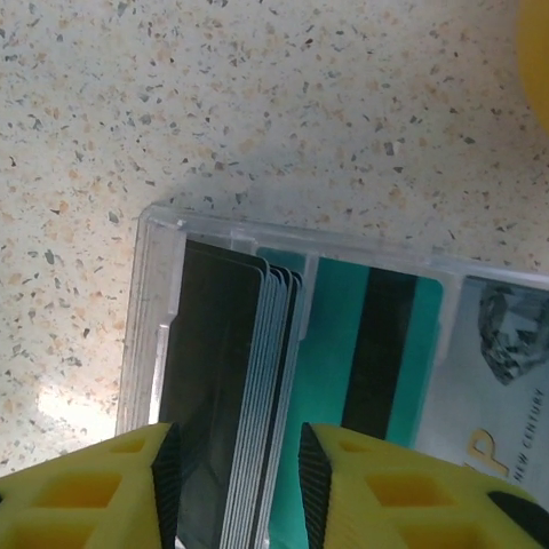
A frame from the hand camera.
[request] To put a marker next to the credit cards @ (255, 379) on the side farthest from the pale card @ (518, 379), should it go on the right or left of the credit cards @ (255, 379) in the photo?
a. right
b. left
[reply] b
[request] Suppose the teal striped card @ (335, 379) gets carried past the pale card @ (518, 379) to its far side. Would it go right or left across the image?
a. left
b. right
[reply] b
